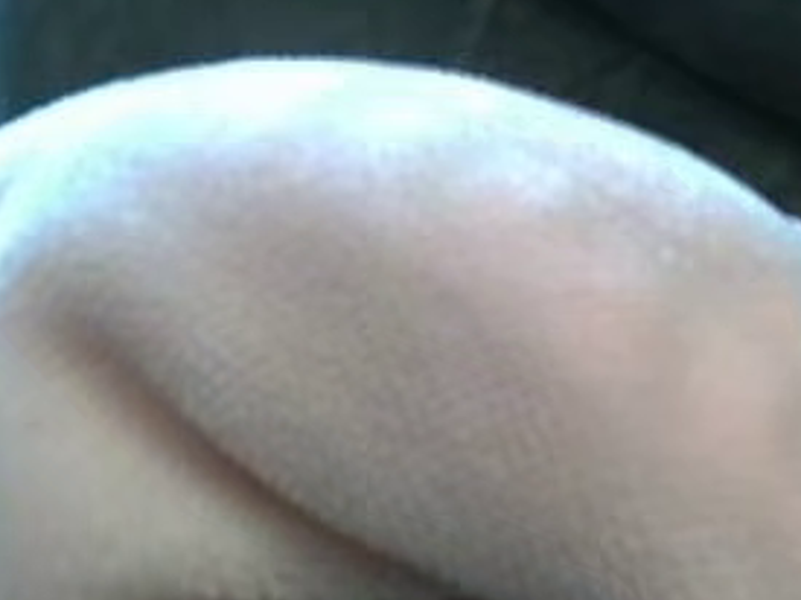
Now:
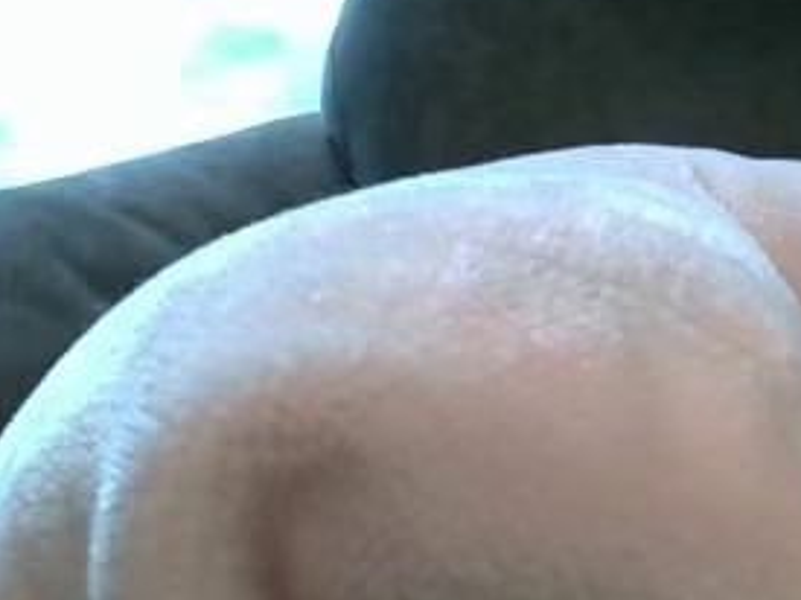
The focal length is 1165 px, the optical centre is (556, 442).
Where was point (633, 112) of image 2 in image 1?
[254, 31]
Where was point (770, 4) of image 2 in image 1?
out of view
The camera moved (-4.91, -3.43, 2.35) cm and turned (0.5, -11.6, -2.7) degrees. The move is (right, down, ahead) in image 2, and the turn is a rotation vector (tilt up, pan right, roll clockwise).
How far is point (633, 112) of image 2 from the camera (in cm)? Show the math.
Match in image 1: (254, 31)
Lens distortion: small
With the camera's turn undone = (254, 31) rotated by (-0.5, 11.6, 2.7) degrees = (515, 46)
Shift in x = 515 - 633 = -118 px
Pixels from centre = 515 - 556 = -41 px
Depth = (focal length × move right - pixels from centre × move ahead) / shift = (1165 × (-4.91) - (-41) × 2.35) / (-118) = (-5720.15 - (-96.35)) / (-118) = -5623.8 / (-118) = 47.7 cm
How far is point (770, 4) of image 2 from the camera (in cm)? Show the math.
Match in image 1: out of view, so can't triangulate
Depth by eye ≈ 45.3 cm
